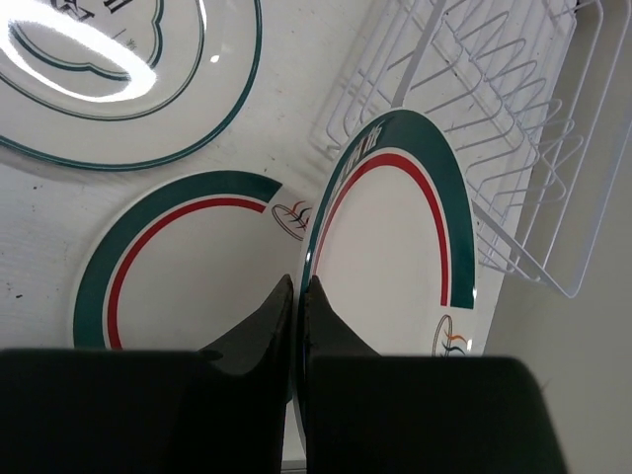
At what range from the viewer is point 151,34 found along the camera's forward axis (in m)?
0.244

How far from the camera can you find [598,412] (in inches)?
17.96

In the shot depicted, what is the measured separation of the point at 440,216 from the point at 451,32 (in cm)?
26.4

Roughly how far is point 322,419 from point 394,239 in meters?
0.209

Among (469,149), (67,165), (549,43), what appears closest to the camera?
(67,165)

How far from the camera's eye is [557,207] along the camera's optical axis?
561 mm

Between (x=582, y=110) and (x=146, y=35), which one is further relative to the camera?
(x=582, y=110)

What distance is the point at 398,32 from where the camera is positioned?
1.203 feet

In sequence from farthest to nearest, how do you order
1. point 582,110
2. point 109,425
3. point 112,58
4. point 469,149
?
1. point 582,110
2. point 469,149
3. point 112,58
4. point 109,425

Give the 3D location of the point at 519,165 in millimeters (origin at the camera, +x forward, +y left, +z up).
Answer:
(520, -276, 105)

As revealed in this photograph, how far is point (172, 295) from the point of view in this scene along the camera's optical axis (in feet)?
0.867

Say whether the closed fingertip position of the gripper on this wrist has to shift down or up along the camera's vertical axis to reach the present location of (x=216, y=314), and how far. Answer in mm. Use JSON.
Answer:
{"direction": "down", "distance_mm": 36}

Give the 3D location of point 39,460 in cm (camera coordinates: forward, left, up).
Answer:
(2.8, 2.0, -1.6)

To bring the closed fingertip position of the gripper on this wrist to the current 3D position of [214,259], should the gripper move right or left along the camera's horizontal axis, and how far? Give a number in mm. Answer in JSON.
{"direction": "left", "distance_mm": 67}

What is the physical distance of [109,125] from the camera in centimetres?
23.3

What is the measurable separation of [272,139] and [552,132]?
50.4 centimetres

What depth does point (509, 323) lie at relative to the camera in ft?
1.853

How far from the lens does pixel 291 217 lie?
0.313 metres

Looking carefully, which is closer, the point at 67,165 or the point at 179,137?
the point at 67,165

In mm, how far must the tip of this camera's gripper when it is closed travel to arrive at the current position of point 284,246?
161

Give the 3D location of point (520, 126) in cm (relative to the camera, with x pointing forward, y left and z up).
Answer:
(50.5, -27.0, 15.3)

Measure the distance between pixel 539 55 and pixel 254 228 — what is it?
0.483 metres

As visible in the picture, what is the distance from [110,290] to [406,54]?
0.333 m

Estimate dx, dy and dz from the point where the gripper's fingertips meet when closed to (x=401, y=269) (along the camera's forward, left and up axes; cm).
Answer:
(8.9, -5.9, 0.0)

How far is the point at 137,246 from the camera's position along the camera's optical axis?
0.791 feet

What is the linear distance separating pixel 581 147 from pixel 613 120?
4.9cm

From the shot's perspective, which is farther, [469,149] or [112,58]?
[469,149]
